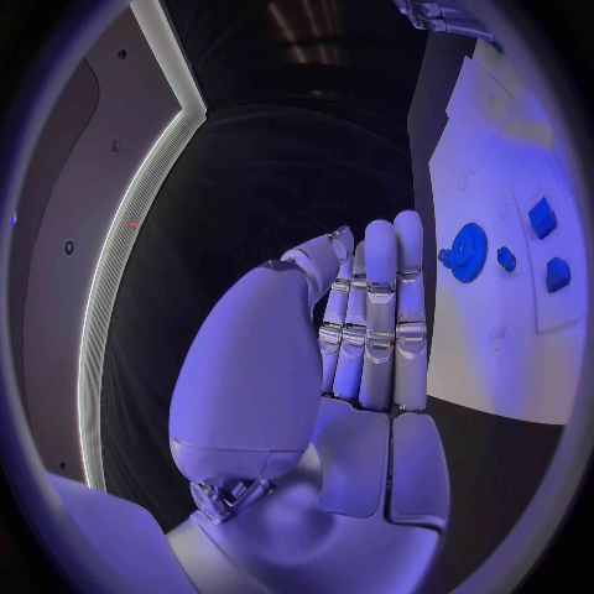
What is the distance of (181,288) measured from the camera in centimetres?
72.6

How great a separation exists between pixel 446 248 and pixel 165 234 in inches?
49.13

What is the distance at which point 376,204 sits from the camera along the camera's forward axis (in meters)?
0.642

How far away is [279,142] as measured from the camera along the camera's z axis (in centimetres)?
77.9

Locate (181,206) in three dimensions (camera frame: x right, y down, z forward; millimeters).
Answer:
(-724, -452, 826)

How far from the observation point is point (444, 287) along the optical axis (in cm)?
20.6

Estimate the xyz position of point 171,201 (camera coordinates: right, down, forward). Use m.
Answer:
(-0.850, -0.516, 0.858)

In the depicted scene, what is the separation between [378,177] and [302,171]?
1.183 ft

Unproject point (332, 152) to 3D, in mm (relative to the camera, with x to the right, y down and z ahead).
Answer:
(166, -585, 718)

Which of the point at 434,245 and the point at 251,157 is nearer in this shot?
the point at 434,245

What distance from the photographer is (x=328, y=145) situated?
730 mm

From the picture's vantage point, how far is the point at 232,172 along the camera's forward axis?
793 millimetres

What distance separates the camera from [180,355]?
26.50 inches

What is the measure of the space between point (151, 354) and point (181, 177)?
3.077 ft

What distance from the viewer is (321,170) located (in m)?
0.709

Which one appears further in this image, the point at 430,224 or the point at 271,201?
the point at 271,201

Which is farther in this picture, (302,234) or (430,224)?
(302,234)

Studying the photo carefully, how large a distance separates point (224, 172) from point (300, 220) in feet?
1.791

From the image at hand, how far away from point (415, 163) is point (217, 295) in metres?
0.823

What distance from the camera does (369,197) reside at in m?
0.653

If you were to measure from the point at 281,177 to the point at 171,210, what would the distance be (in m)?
0.740
